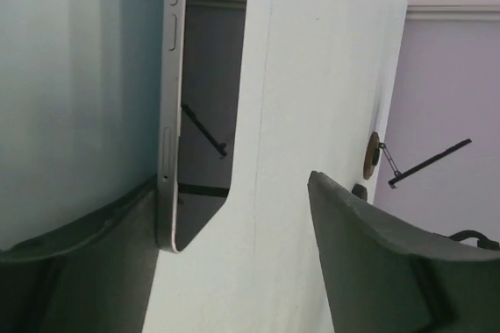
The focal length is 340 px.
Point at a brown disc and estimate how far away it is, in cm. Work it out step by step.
Location: (372, 150)
Edge pixels: (366, 179), (377, 132)
Size in the image = sqrt((377 - 366)**2 + (179 - 132)**2) = 48 px
Physical size ~ 9.1 cm
Depth = focal length * physical size / size in the image = 340 * 9.1 / 48 = 64.5 cm
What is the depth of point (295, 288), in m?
0.381
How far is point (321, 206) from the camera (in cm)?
12.5
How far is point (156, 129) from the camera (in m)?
0.146
